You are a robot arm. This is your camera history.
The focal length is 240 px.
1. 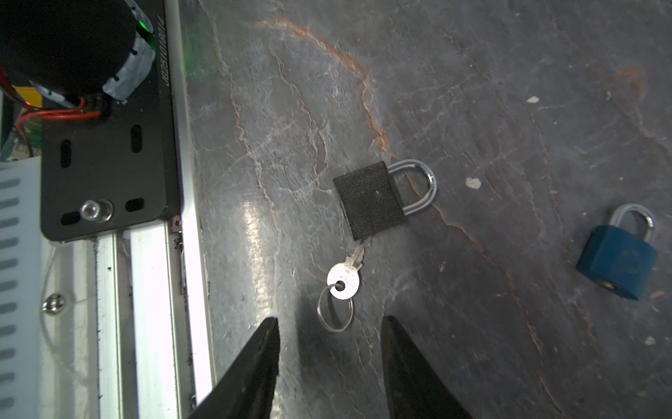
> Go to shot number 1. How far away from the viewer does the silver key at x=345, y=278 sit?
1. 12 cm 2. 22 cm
1. 12 cm
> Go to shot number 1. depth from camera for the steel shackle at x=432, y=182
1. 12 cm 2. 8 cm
1. 12 cm
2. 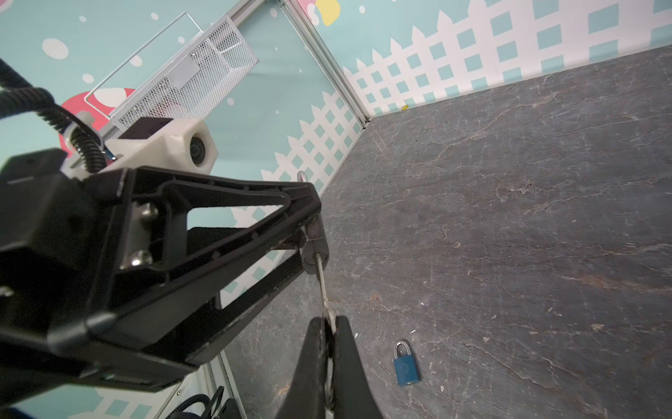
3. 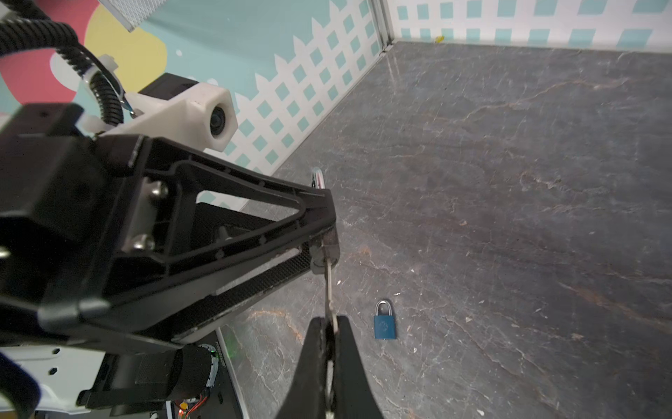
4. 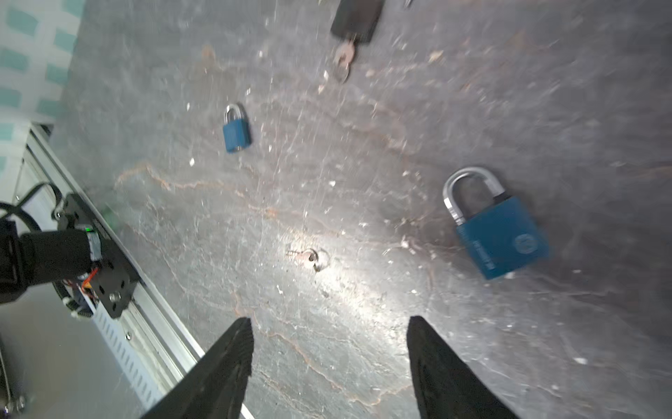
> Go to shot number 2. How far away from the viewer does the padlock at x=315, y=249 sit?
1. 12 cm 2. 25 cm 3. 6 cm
1. 12 cm
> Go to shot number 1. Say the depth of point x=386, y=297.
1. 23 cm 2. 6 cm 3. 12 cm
3. 12 cm
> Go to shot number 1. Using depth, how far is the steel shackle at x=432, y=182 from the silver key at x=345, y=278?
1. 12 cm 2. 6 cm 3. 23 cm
2. 6 cm
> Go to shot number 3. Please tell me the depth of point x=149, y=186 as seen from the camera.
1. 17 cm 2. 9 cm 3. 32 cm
2. 9 cm
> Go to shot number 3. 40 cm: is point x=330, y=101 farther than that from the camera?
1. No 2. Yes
2. Yes
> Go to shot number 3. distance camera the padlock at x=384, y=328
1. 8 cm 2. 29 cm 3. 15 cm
2. 29 cm
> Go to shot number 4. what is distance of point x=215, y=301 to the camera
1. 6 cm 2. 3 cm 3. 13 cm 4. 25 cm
4. 25 cm
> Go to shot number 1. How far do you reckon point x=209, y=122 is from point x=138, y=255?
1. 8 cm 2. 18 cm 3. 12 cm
1. 8 cm
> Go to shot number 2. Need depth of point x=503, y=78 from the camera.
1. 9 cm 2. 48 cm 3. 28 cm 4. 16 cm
2. 48 cm
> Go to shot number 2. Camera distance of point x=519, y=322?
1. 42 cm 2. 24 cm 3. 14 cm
2. 24 cm
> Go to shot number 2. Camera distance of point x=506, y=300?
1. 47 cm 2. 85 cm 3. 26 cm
3. 26 cm
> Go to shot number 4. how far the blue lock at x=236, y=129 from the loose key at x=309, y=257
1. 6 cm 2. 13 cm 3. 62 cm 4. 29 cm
2. 13 cm
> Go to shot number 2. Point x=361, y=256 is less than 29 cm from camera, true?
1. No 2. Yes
1. No
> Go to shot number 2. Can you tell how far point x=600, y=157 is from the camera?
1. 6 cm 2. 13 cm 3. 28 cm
3. 28 cm
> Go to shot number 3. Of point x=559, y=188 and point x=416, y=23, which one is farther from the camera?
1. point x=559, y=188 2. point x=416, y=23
2. point x=416, y=23
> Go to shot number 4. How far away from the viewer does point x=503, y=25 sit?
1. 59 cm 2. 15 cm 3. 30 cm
2. 15 cm
